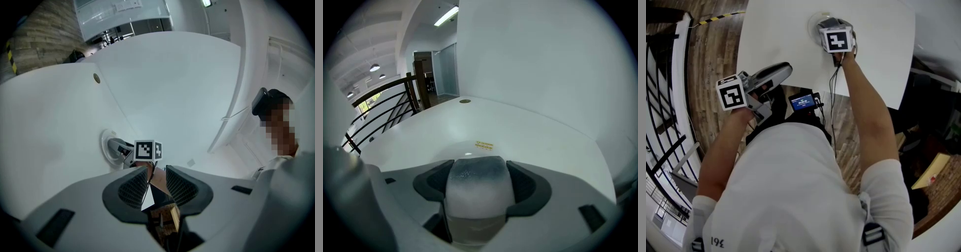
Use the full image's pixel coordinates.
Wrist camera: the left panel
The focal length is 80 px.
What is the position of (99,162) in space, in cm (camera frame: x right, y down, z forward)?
(-19.3, 12.1, 20.6)

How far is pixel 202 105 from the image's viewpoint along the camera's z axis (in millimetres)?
777

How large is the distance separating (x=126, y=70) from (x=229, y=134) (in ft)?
7.718

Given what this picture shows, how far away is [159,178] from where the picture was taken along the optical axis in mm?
247

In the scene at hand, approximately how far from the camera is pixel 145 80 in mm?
487

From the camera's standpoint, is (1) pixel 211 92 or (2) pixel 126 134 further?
(1) pixel 211 92

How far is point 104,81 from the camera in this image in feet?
1.333

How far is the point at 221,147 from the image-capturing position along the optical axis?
1.981 metres

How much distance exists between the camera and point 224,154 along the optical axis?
183.6cm

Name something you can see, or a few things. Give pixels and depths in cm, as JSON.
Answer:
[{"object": "plate", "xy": [105, 146], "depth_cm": 25.7}]

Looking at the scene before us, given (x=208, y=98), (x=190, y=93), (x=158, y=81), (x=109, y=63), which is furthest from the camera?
(x=208, y=98)

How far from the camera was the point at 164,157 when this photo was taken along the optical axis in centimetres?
136.1

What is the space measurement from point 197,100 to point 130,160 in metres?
0.787

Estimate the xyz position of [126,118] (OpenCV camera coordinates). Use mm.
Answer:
(-269, -67, 637)

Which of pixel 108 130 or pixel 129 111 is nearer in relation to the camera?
pixel 108 130

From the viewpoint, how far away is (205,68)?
20.00 inches

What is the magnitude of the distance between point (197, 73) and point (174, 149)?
110.7cm

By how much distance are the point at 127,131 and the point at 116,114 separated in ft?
0.515
